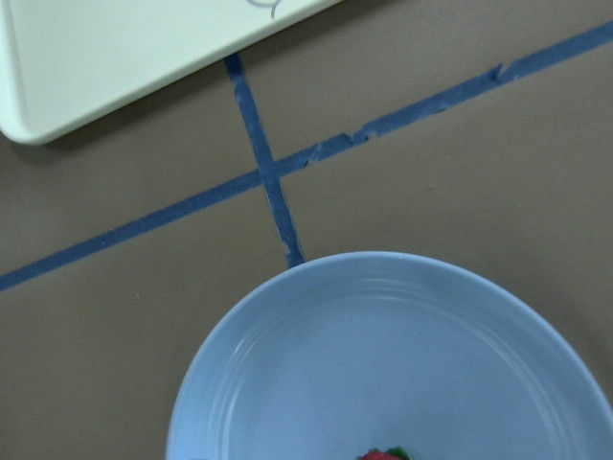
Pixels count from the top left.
point-to-point distance the plate at x=383, y=364–the spot at x=153, y=163	0.177 m.
lens-to-plate at x=383, y=364 distance	0.216 m.
farther of the spot at x=124, y=394 and the spot at x=397, y=294	The spot at x=124, y=394.
Euclidean distance the spot at x=244, y=315 to the spot at x=490, y=228	0.127 m.
the spot at x=153, y=163 observed depth	0.270 m.
depth of the spot at x=244, y=315	0.218 m.
the spot at x=317, y=254 depth value	0.236 m.
